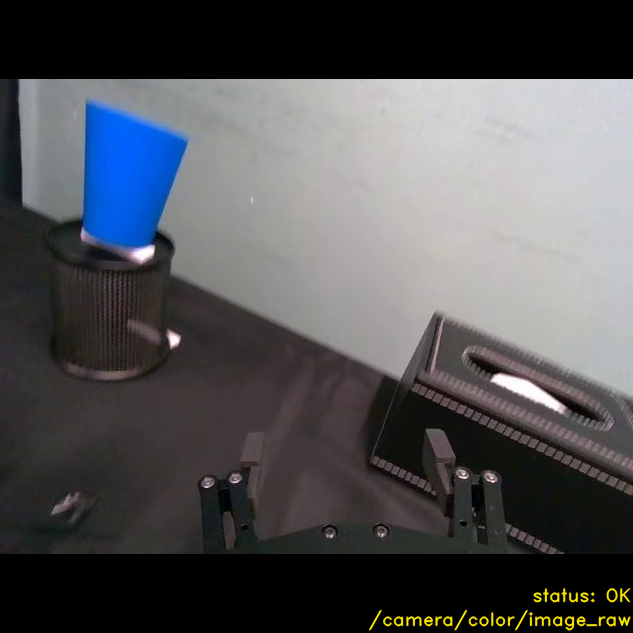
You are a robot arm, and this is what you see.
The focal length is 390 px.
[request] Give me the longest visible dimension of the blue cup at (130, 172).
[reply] The length of the blue cup at (130, 172) is about 8.7 centimetres.
